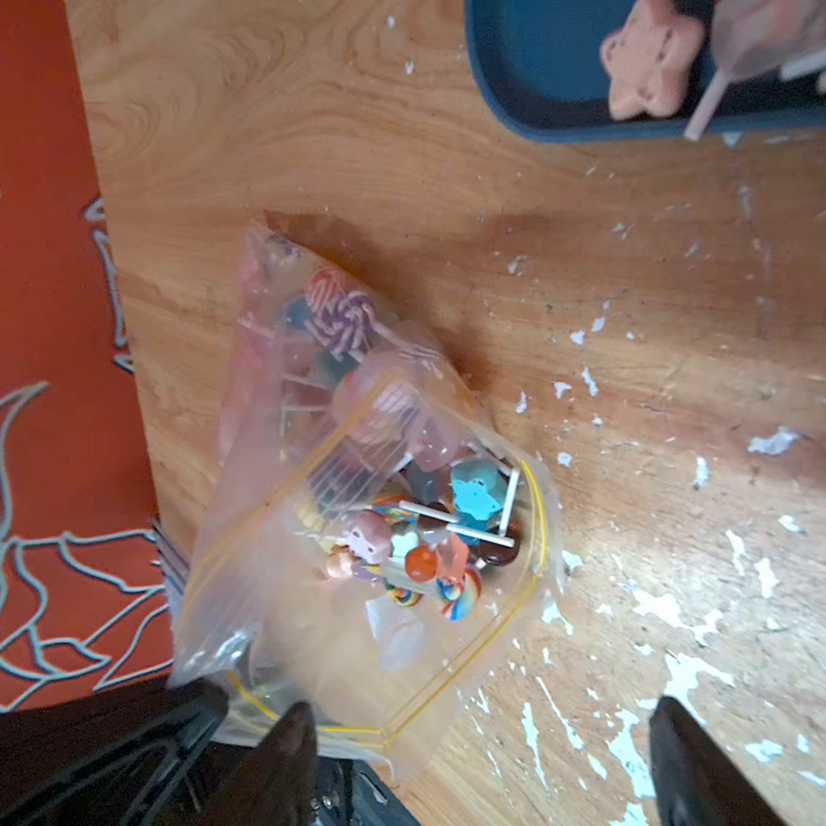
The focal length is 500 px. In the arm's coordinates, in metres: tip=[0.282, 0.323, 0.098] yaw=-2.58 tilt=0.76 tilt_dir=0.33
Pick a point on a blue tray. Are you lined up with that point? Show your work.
Blue tray: pixel (534, 42)
Spot straight below the gripper: (677, 554)
Offset right in the image ≈ -0.058 m
Offset up in the image ≈ 0.136 m
Image right, in the arm's axes = (cos(yaw), sin(yaw)) = (cos(-2.58), sin(-2.58)) = (-0.846, -0.533)
Image up, in the arm's axes = (-sin(yaw), cos(yaw)) = (0.533, -0.846)
Move = offset right · image right + offset up · image up = -0.058 · (-0.846, -0.533) + 0.136 · (0.533, -0.846) = (0.122, -0.084) m
New position = tip + move = (0.282, 0.323) + (0.122, -0.084) = (0.404, 0.239) m
Distance to move = √(0.122² + (-0.084)²) = 0.148 m
Lined up (within 0.02 m)? 0.148 ≥ 0.02, so no
